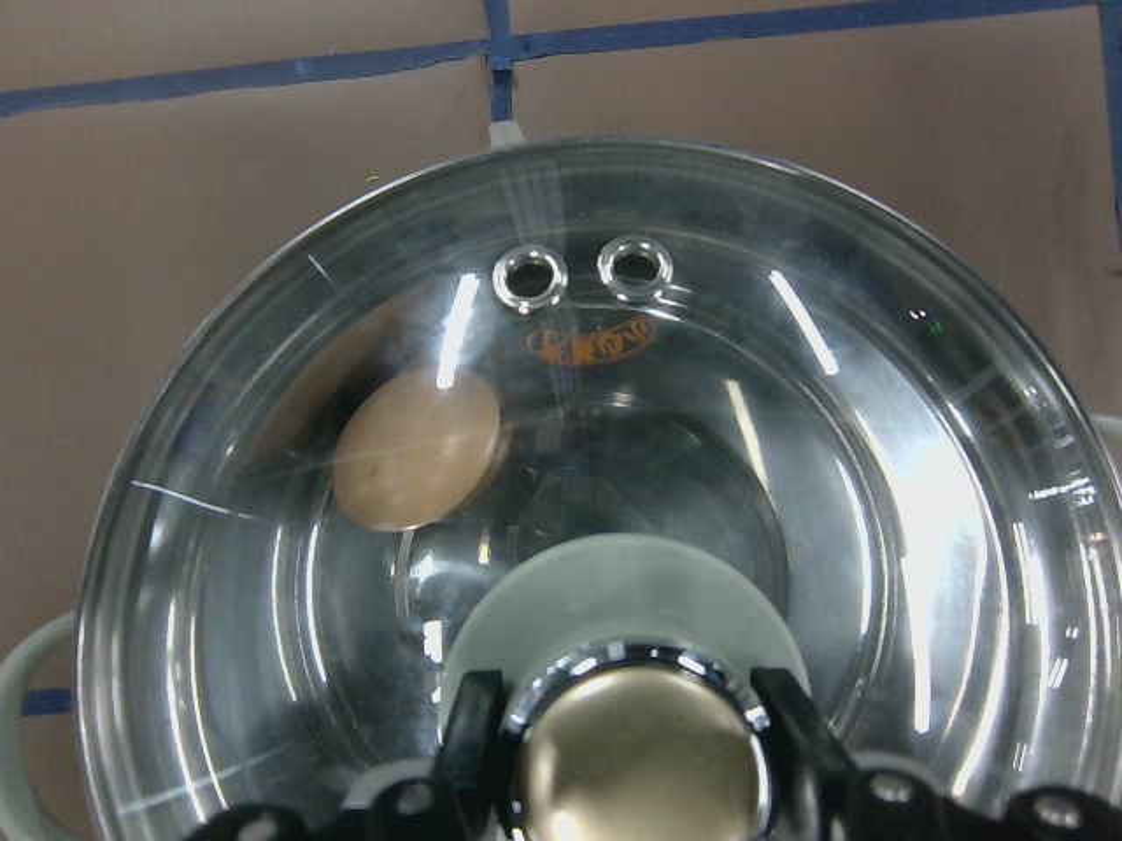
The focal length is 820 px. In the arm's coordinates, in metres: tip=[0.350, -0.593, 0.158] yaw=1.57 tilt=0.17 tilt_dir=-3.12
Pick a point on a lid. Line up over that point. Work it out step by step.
Lid: at (535, 349)
Going straight down, the gripper lands at: (624, 713)
Gap right in the image ≈ -0.018 m
Gap up in the image ≈ 0.081 m
Image right, in the arm's axes = (cos(yaw), sin(yaw)) = (cos(1.57), sin(1.57)) = (0.001, 1.000)
Image up, in the arm's axes = (-sin(yaw), cos(yaw)) = (-1.000, 0.001)
Move = gap right × image right + gap up × image up = -0.018 × (0.001, 1.000) + 0.081 × (-1.000, 0.001) = (-0.081, -0.018) m
New position = tip + move = (0.350, -0.593) + (-0.081, -0.018) = (0.269, -0.611) m
Length of the move = √((-0.081)² + (-0.018)²) = 0.083 m
Lined up already (within 0.02 m)? 0.083 ≥ 0.02, so no
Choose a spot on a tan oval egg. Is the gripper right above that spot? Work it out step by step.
Tan oval egg: at (418, 445)
Going straight down, the gripper lands at: (624, 713)
Gap right in the image ≈ -0.053 m
Gap up in the image ≈ 0.056 m
Image right, in the arm's axes = (cos(yaw), sin(yaw)) = (cos(1.57), sin(1.57)) = (0.001, 1.000)
Image up, in the arm's axes = (-sin(yaw), cos(yaw)) = (-1.000, 0.001)
Move = gap right × image right + gap up × image up = -0.053 × (0.001, 1.000) + 0.056 × (-1.000, 0.001) = (-0.056, -0.053) m
New position = tip + move = (0.350, -0.593) + (-0.056, -0.053) = (0.294, -0.646) m
Length of the move = √((-0.056)² + (-0.053)²) = 0.077 m
Lined up (within 0.02 m)? 0.077 ≥ 0.02, so no
